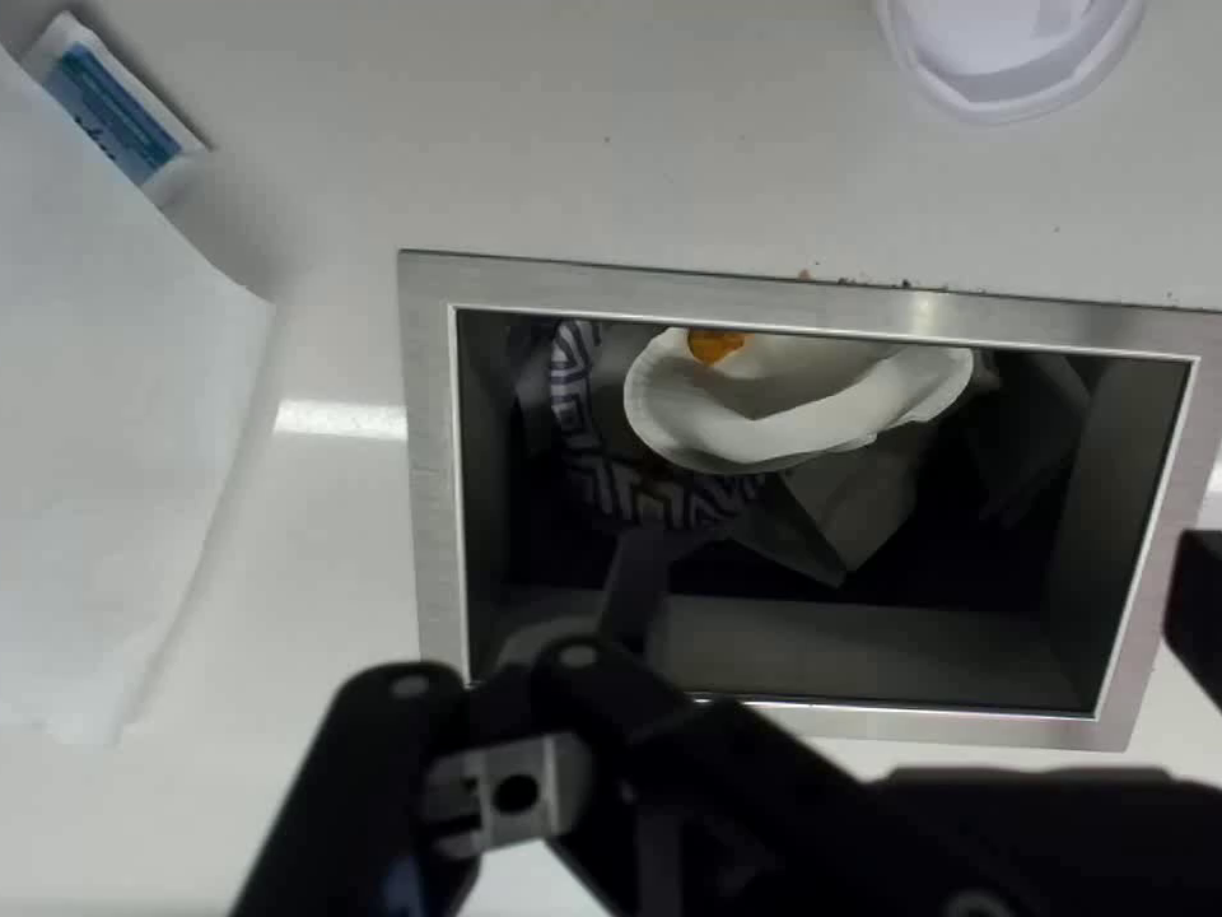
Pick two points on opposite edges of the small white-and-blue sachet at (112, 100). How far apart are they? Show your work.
Physical span ~ 2.5 cm
Edge pixels: (83, 130), (137, 76)
Span in pixels = sqrt((137 - 83)**2 + (130 - 76)**2) = 76 px
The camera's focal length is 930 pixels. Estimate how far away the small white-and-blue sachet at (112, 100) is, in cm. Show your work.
Depth = focal length * physical span / span in pixels = 930 * 2.5 / 76 = 30.6 cm
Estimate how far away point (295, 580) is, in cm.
35.3
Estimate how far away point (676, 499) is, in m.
0.561
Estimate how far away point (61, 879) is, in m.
0.414
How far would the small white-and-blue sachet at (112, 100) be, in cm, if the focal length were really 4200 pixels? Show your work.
Depth = focal length * physical span / span in pixels = 4200 * 2.5 / 76 = 138.2 cm
